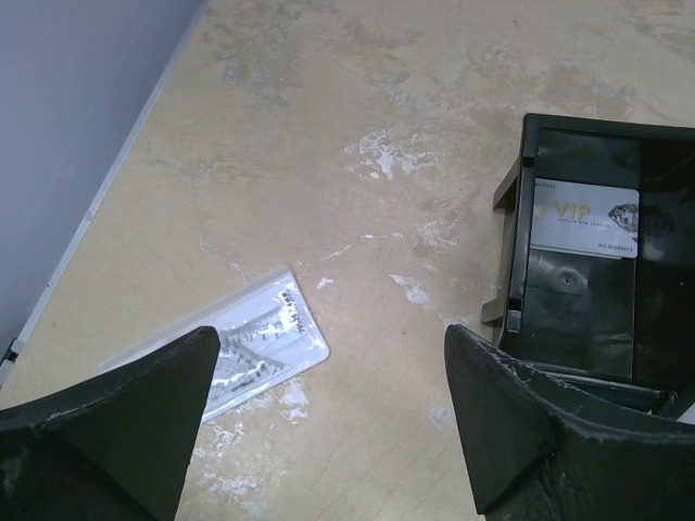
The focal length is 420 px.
<question>Am I, at my fingertips, closer than 20 cm to the white VIP card? Reply YES or NO.</question>
<answer>NO</answer>
